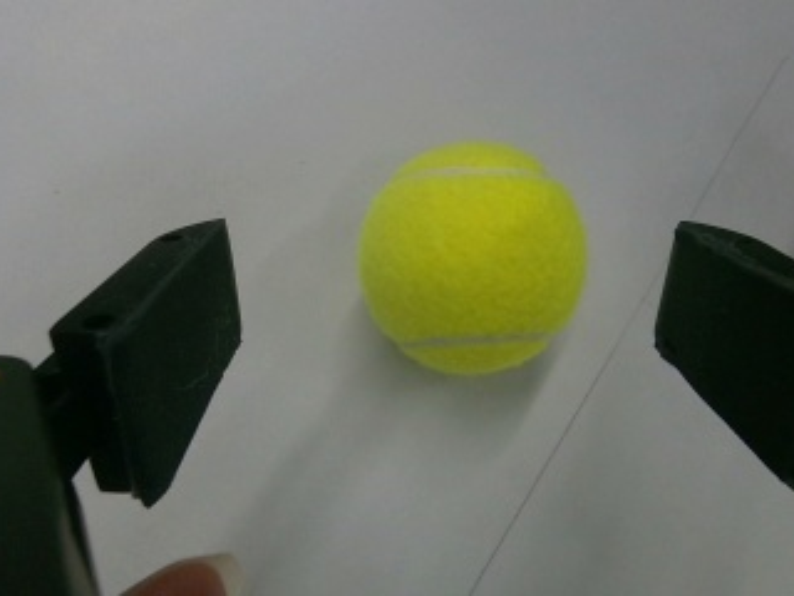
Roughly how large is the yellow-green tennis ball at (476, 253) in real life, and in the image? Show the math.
Actual size ≈ 6.0 cm
Edge pixels: (393, 337), (551, 179)
Size in pixels = √((551 − 393)² + (337 − 179)²) = 223 px
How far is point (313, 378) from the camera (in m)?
0.172
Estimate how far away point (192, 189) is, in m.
0.195
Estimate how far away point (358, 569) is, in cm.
15.0
